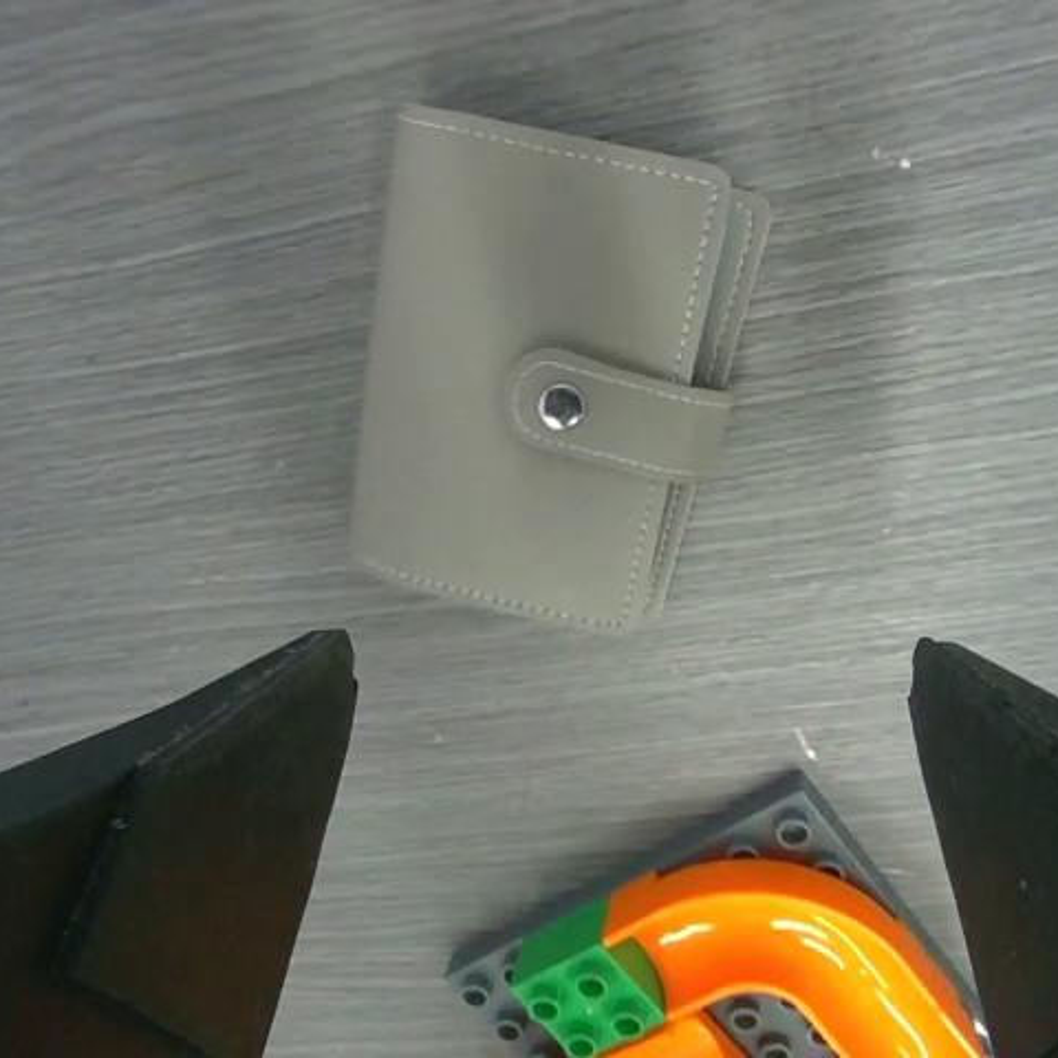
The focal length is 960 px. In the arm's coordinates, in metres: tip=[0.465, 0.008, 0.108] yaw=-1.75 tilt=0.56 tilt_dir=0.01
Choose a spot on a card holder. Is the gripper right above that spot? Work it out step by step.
Card holder: at (571, 254)
Spot straight below the gripper: (665, 522)
Error right in the image ≈ -0.020 m
Error up in the image ≈ 0.057 m
Image right, in the arm's axes = (cos(yaw), sin(yaw)) = (cos(-1.75), sin(-1.75)) = (-0.178, -0.984)
Image up, in the arm's axes = (-sin(yaw), cos(yaw)) = (0.984, -0.178)
Move = error right × image right + error up × image up = -0.020 × (-0.178, -0.984) + 0.057 × (0.984, -0.178) = (0.060, 0.010) m
Target = tip + move = (0.465, 0.008) + (0.060, 0.010) = (0.525, 0.018) m
Length of the move = √(0.060² + 0.010²) = 0.061 m
Lined up (within 0.02 m)? 0.061 ≥ 0.02, so no
